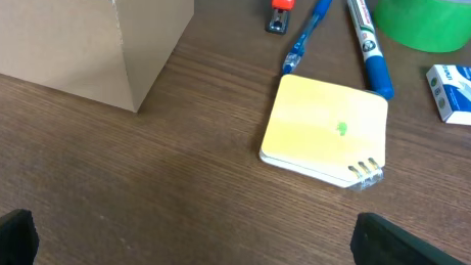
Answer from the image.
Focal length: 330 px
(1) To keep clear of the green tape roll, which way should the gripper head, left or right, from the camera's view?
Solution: left
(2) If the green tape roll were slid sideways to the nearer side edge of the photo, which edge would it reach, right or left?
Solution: right
